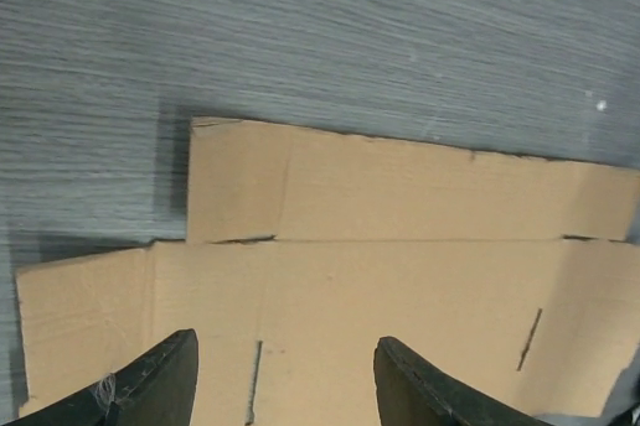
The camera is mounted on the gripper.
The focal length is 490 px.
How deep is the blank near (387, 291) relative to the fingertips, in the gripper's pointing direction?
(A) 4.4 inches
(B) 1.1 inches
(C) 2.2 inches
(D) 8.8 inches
(A)
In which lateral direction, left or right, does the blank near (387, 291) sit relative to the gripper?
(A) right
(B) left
(A)
